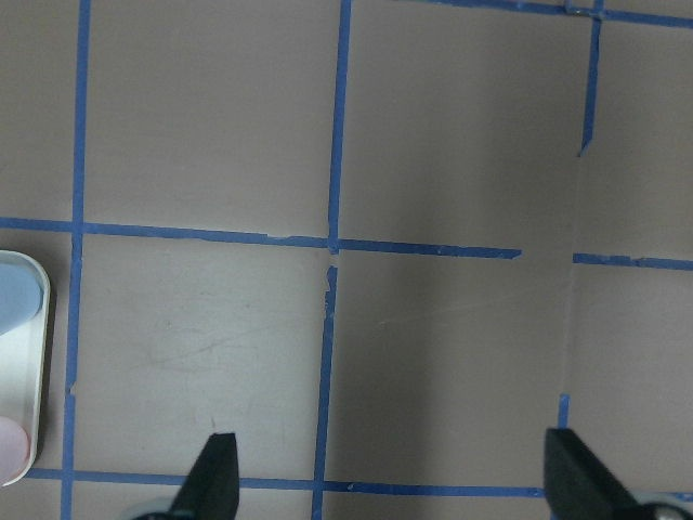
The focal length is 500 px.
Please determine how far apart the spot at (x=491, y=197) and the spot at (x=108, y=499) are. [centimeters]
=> 47.3 centimeters
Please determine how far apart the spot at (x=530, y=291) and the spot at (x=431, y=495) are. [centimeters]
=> 22.5 centimeters
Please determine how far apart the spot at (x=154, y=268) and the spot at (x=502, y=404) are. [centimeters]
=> 36.6 centimeters
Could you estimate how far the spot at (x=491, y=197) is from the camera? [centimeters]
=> 49.2 centimeters
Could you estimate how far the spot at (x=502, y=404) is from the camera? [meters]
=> 0.501 meters
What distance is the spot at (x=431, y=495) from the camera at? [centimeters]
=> 50.1 centimeters
